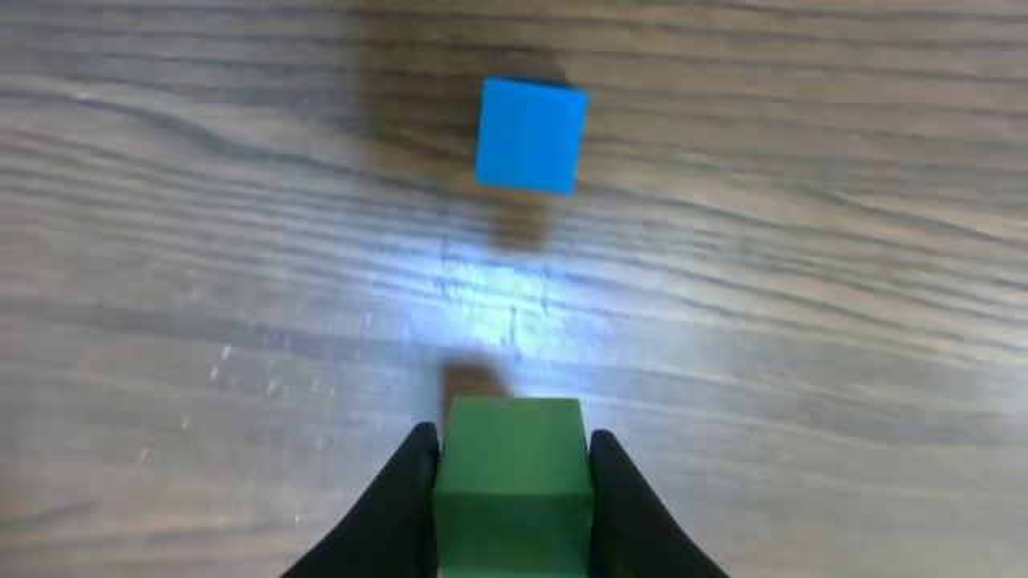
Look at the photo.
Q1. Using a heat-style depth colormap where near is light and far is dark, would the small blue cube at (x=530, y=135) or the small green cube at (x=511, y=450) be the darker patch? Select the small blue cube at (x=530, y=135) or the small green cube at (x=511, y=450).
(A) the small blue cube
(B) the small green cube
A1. (A)

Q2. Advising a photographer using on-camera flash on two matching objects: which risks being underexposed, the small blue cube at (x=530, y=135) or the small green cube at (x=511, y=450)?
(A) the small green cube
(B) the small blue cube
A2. (B)

